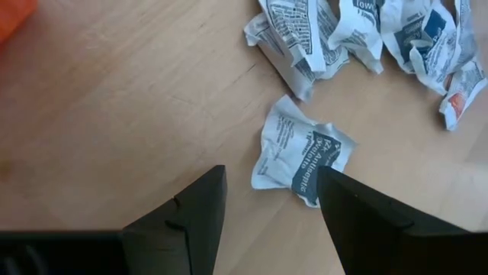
1. Rotate the picture so its right edge becomes the top. Is the small packet at pixel column 468, row 82 now above or below the white packet at pixel column 303, row 144?
above
2. To bring the small packet at pixel column 468, row 82 to the middle of the view, should the image content be dragged left or right?
left
